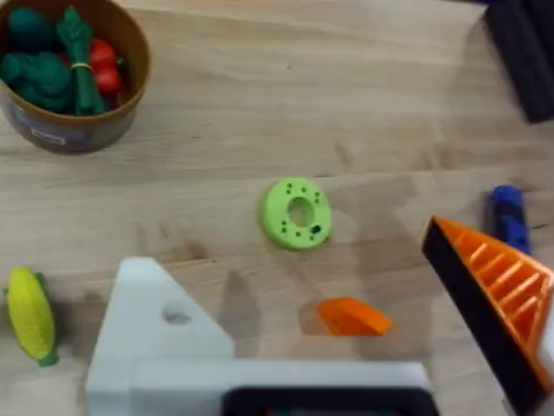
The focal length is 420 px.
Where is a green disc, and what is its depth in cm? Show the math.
Pixel: (296, 195)
Endpoints: (296, 178), (296, 249)
Span in pixels = 249 - 178 = 71 px
Actual span ≈ 8.7 cm
Distance = focal length * actual span / span in pixels = 420 * 8.7 / 71 = 51.5 cm
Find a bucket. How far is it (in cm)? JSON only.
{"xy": [62, 133], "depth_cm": 38.6}
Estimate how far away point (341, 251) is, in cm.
53.6
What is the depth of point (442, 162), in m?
0.64
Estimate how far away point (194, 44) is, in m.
0.54
